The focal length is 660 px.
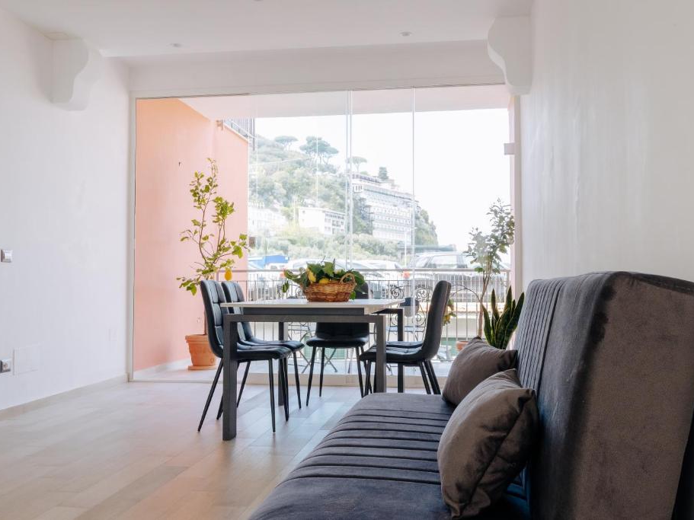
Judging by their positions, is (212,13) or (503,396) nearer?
(503,396)

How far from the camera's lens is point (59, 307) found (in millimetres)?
4990

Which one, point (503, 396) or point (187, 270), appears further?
point (187, 270)

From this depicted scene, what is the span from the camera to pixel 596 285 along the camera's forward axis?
126 cm

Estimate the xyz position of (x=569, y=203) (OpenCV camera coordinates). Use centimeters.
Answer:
(98, -25, 293)

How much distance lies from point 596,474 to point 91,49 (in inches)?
200

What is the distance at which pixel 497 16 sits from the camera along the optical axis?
4.74 meters

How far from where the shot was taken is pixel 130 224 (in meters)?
6.12

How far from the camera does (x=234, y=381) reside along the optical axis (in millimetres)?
3830

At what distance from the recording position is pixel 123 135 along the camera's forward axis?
605 centimetres

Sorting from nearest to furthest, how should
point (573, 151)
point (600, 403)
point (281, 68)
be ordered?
point (600, 403) < point (573, 151) < point (281, 68)

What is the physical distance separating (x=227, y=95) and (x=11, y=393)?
10.4 feet

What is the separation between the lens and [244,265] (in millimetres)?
6617

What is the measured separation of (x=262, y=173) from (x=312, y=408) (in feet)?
7.86

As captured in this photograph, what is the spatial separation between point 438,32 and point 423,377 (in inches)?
103

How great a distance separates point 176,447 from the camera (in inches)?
143

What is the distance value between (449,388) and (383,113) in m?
3.89

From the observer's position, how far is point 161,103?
6.92m

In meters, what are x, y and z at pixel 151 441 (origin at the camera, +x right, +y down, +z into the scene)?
(-1.12, 1.04, 3.76)

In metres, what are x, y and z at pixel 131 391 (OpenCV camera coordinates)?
(-1.80, 1.10, 5.49)

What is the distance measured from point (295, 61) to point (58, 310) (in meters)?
2.92

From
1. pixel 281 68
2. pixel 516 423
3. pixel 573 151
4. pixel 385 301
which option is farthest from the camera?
pixel 281 68

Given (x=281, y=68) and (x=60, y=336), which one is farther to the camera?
(x=281, y=68)
